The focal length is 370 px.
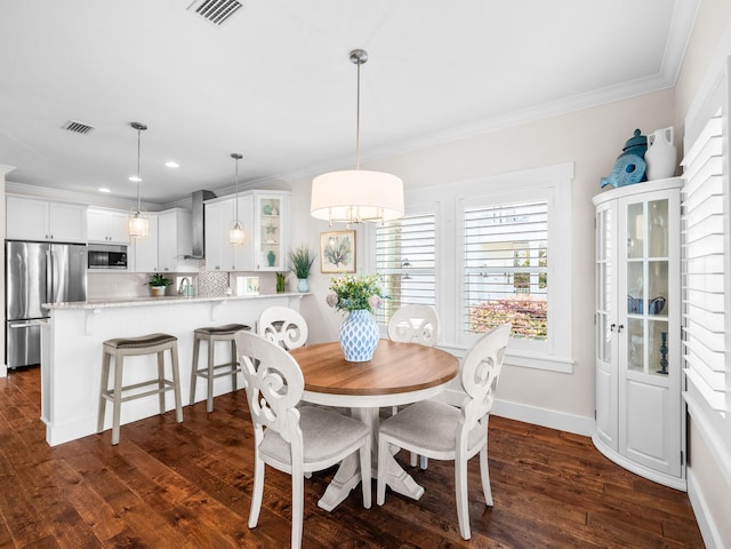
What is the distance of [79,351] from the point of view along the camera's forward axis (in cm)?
289

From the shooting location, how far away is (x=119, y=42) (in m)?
2.12

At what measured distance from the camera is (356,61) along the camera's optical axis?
2.31 m

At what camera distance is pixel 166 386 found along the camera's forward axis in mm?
3355

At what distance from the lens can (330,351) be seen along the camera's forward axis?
2.44 meters

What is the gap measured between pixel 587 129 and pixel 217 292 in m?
5.31

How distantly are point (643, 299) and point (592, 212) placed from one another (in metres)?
0.79

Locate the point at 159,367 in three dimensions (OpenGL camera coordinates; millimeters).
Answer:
(-1808, -816, -3232)

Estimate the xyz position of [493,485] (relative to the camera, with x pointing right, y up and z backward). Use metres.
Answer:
(0.76, -1.25, -2.19)

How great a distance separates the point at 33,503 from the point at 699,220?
3.68m

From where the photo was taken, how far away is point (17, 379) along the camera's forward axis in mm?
4430

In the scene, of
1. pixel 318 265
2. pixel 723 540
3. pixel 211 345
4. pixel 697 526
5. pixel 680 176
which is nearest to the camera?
pixel 723 540

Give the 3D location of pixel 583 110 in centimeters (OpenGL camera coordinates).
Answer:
(167, 126, -282)

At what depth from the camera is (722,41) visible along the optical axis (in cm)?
139

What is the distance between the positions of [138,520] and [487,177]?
3.38 meters

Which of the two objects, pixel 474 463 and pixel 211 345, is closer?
pixel 474 463

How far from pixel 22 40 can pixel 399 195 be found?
2309 mm

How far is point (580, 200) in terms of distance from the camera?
9.29 ft

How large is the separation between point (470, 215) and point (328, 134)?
155 centimetres

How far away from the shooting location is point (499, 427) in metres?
3.03

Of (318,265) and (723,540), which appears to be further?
(318,265)

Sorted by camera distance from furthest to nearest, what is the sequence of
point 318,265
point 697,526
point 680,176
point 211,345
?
point 318,265
point 211,345
point 680,176
point 697,526
